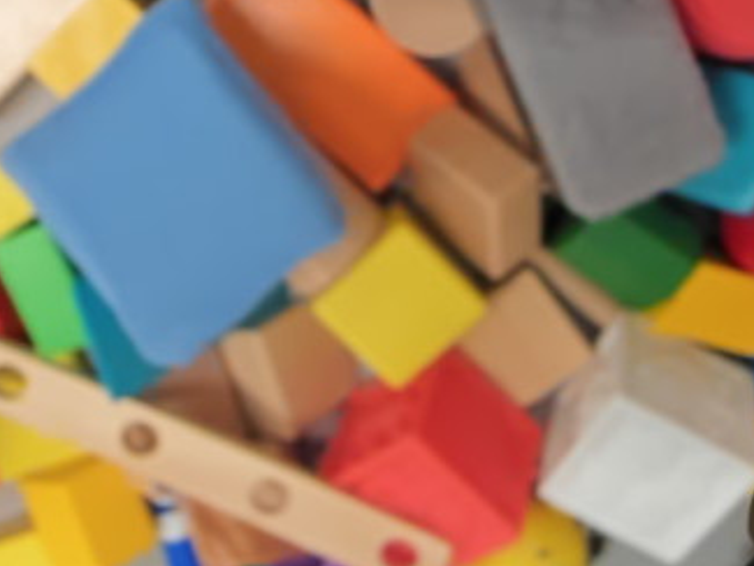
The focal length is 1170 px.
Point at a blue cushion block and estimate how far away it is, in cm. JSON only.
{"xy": [168, 175], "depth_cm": 35.0}
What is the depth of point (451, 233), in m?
0.419
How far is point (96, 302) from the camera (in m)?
0.386
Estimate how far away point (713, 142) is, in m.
0.362
